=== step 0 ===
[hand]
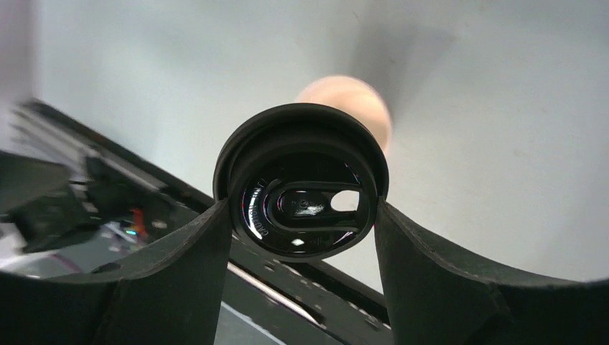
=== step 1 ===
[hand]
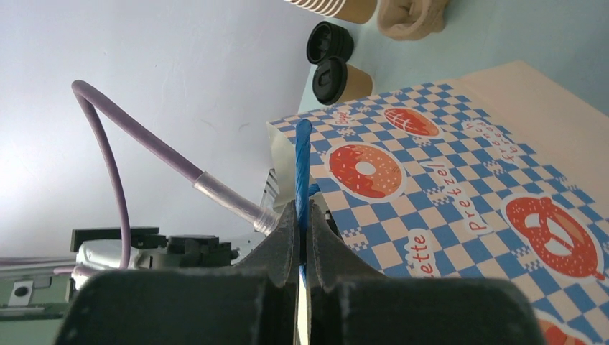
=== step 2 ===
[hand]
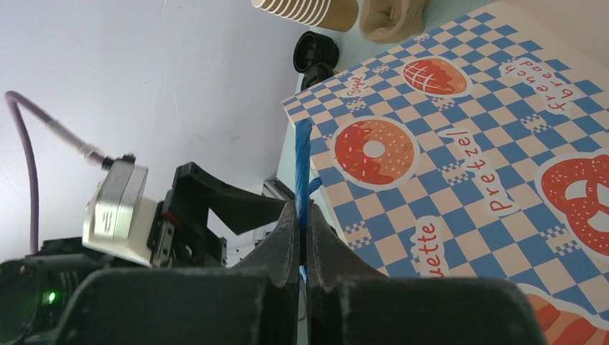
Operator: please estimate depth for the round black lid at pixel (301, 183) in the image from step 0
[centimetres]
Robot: 13.8
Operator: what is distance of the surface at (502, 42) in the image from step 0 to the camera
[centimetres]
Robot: 27.0
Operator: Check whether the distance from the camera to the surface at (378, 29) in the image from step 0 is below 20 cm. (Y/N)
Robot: N
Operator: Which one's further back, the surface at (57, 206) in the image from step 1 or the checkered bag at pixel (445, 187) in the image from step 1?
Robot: surface at (57, 206) in the image from step 1
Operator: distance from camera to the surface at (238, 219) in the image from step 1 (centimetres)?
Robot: 97.3
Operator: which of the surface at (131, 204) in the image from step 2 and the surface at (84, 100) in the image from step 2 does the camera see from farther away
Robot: surface at (84, 100) in the image from step 2
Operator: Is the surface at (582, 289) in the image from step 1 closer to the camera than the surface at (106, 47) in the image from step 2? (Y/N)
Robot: Y
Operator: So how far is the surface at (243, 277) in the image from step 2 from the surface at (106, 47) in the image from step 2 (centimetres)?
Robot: 77.8
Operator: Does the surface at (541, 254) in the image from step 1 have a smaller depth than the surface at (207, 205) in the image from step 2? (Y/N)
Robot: Y
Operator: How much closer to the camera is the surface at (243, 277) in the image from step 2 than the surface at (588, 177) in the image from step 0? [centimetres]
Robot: 23.4
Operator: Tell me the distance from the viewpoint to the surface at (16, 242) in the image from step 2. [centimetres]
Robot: 68.6
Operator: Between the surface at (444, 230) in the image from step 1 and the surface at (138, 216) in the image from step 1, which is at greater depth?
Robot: surface at (138, 216) in the image from step 1
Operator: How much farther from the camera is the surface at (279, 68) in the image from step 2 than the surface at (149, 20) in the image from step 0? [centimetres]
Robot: 42.4
